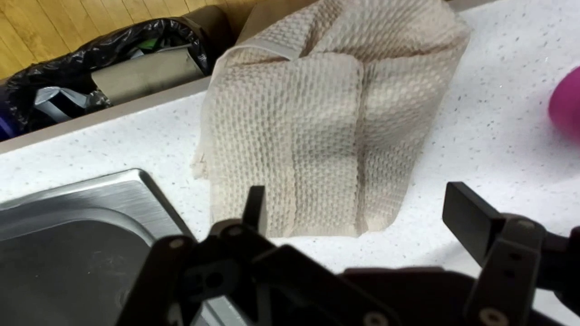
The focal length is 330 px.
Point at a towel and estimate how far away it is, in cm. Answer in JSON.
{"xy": [327, 88], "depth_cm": 19.3}
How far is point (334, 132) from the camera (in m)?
0.21
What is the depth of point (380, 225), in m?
0.26
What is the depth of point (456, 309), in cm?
8.3
